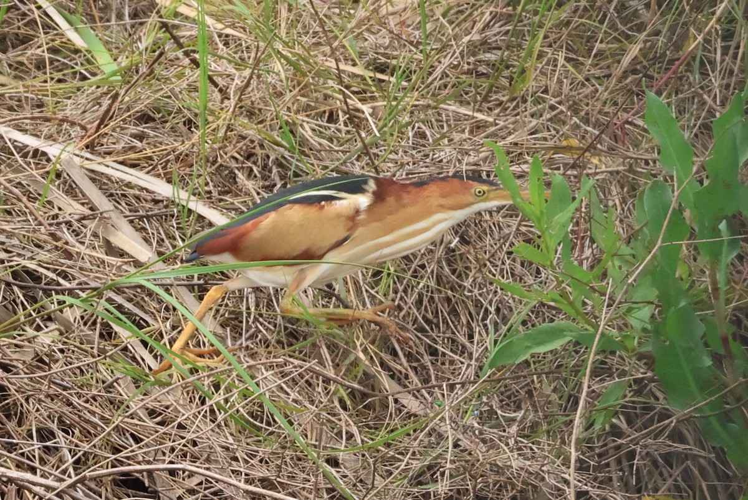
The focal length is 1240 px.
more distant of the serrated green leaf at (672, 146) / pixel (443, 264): Pixel (443, 264)
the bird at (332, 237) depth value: 92.7 cm
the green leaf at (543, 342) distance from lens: 86.6 cm
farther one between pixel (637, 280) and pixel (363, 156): Pixel (363, 156)
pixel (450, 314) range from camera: 102.0 cm
